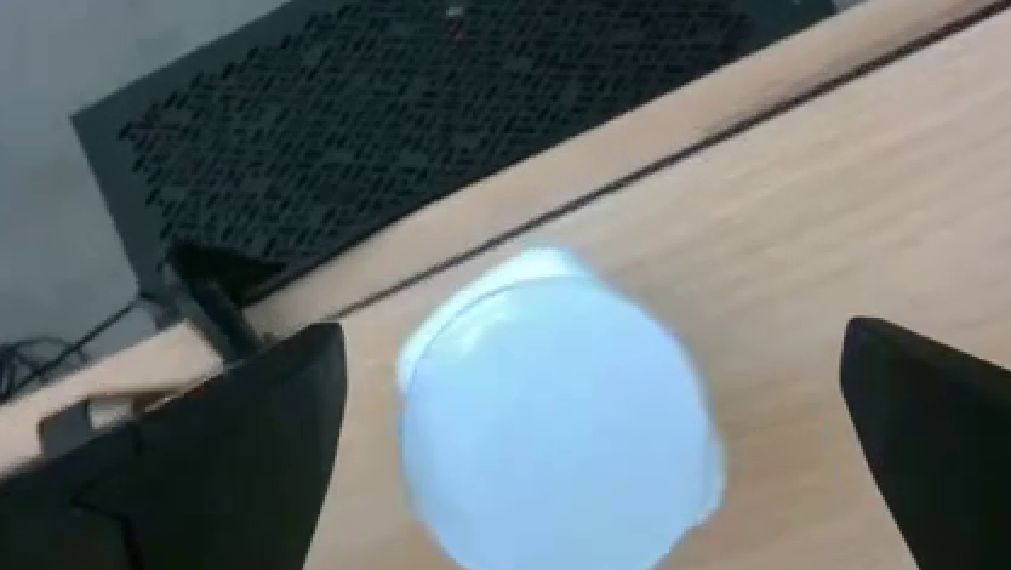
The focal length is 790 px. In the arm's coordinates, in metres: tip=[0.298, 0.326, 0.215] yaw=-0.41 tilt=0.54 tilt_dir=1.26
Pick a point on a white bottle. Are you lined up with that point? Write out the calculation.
White bottle: at (558, 435)
Going straight down, the gripper lands at: (593, 359)
Offset right in the picture ≈ -0.004 m
Offset up in the picture ≈ -0.011 m
Picture right, in the arm's axes = (cos(yaw), sin(yaw)) = (cos(-0.41), sin(-0.41)) = (0.917, -0.399)
Picture up, in the arm's axes = (-sin(yaw), cos(yaw)) = (0.399, 0.917)
Move = offset right · picture right + offset up · picture up = -0.004 · (0.917, -0.399) + (-0.011) · (0.399, 0.917) = (-0.008, -0.008) m
Target = tip + move = (0.298, 0.326) + (-0.008, -0.008) = (0.290, 0.318) m
Distance to move = √((-0.008)² + (-0.008)²) = 0.011 m
Lined up (within 0.02 m)? 0.011 < 0.02, so yes
